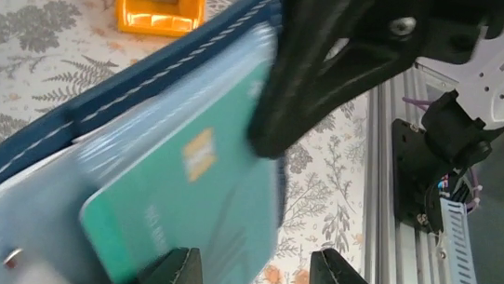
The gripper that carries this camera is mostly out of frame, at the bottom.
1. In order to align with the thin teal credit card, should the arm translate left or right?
For the thin teal credit card, it's left.
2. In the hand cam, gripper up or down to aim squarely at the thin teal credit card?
Should be up.
